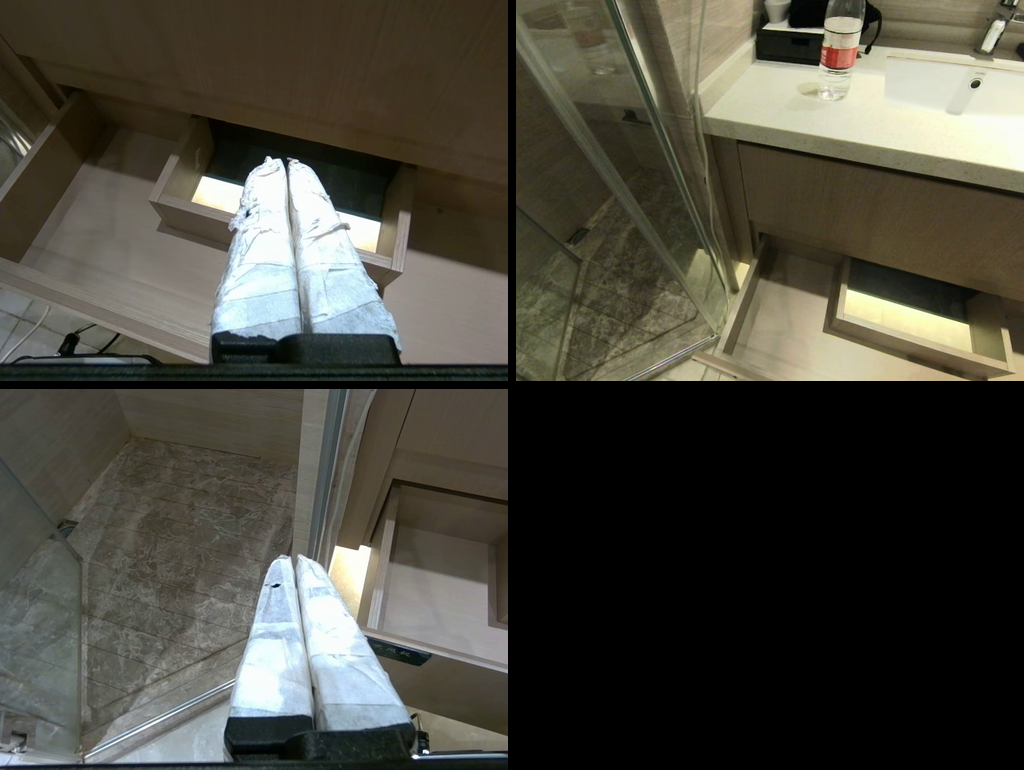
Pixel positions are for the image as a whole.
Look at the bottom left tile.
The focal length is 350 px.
The small dark label at (398,652) appears at a camera distance of 44.9 centimeters.
From the lens, the point at (440,586) is about 68.6 centimeters away.
The real-world distance between the small dark label at (398,652) and the point at (496,715) is approximately 25.1 centimeters.
The distance from the camera to the point at (193,580) is 96.0 centimeters.
The point at (270,501) is farther from the camera than the point at (496,715) by 57.9 centimeters.
The point at (193,580) and the point at (270,501) sit about 37.4 centimeters from each other.
Measured point to point, the point at (440,586) and the point at (103,456) are 112.3 centimeters apart.
The z-distance from the camera to the point at (103,456) is 120.4 centimeters.
